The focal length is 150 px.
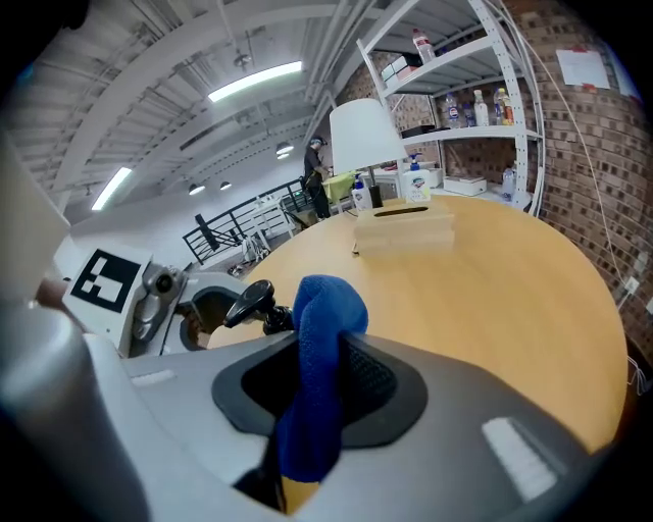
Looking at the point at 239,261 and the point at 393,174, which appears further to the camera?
the point at 239,261

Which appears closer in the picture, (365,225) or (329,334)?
(329,334)

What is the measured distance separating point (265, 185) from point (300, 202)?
1.816m

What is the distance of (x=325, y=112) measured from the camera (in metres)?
2.994

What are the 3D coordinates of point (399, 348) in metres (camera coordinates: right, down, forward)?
(0.041, 0.049, 0.071)

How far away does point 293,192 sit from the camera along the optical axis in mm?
3261

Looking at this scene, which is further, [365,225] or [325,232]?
[325,232]

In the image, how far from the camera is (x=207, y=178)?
3.665 meters

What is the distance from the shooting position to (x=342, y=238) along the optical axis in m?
0.510

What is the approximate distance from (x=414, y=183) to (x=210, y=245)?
422.3 cm

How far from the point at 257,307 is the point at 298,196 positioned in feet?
11.591

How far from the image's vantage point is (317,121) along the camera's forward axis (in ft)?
11.500

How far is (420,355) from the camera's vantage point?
6.2cm

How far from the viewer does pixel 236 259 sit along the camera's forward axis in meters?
2.946

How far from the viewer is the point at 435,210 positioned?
293 mm

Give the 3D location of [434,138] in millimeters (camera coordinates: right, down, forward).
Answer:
(679, -729, 686)

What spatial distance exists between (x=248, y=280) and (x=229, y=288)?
37.5cm

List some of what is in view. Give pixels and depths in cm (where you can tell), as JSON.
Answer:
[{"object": "black pump", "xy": [251, 302]}, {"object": "blue cloth", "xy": [319, 326], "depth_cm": 8.8}]
